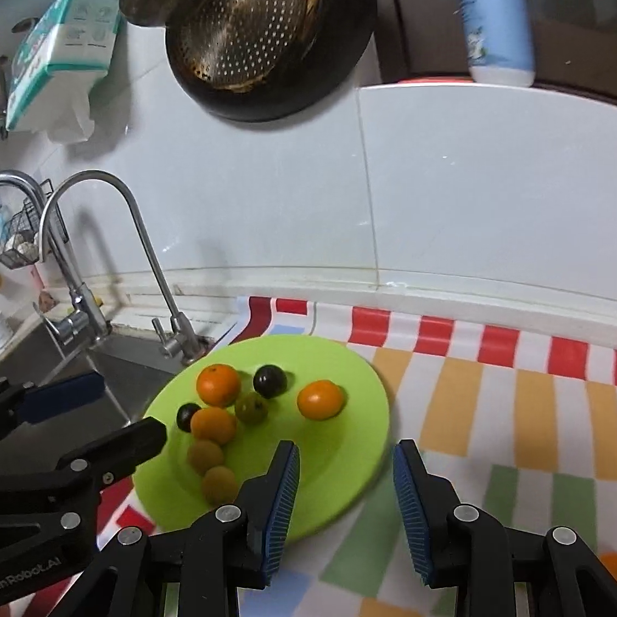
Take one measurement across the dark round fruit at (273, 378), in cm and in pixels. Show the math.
True size ≈ 3.1 cm
Edge pixels: (253, 389), (285, 373)
Size in the image = √((285 − 253)² + (389 − 373)²) = 36 px
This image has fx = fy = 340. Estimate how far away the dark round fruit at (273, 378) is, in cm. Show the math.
Distance = focal length × true size ÷ size in the image = 340 × 3.1 ÷ 36 = 29.3 cm
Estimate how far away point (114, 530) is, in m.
0.20
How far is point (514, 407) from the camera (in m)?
0.26
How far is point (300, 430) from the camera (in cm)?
26.5
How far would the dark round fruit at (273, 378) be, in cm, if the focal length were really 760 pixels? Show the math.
Distance = focal length × true size ÷ size in the image = 760 × 3.1 ÷ 36 = 65.4 cm
